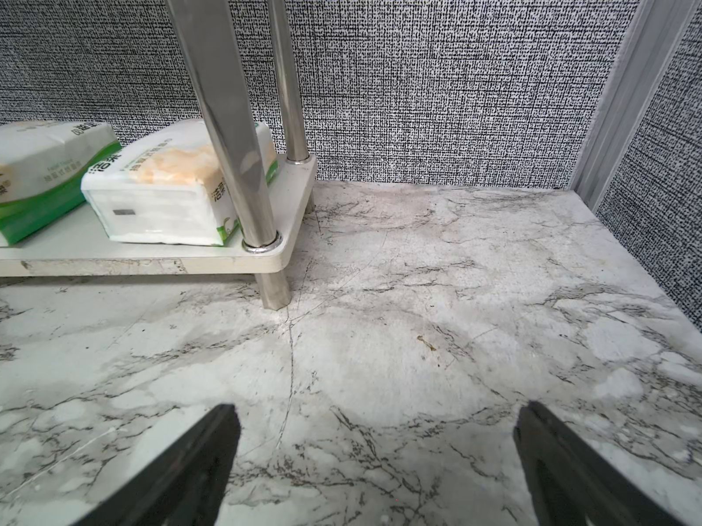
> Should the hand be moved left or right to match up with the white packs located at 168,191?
Left
